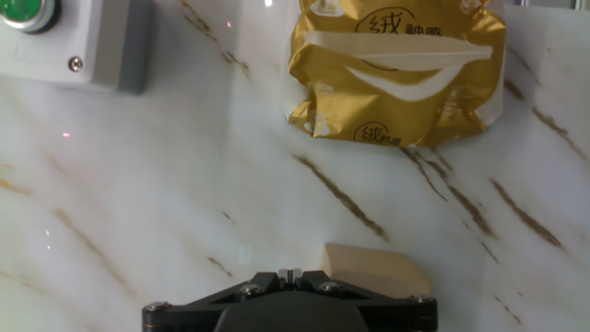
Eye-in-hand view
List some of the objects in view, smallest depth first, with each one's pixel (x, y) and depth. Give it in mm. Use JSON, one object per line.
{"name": "gold tissue pack", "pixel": [395, 73], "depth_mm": 234}
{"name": "beige block", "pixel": [393, 275], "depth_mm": 246}

